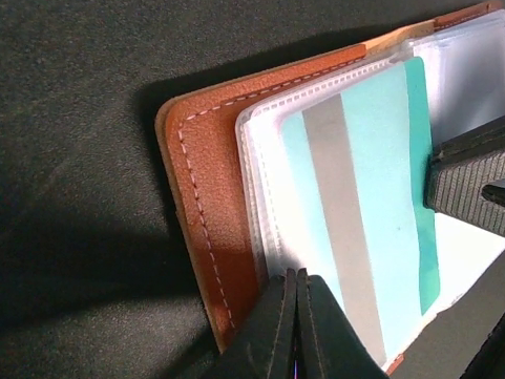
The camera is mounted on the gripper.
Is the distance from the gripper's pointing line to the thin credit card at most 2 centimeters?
no
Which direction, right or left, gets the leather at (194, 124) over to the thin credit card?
right
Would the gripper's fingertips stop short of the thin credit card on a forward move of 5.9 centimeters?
no
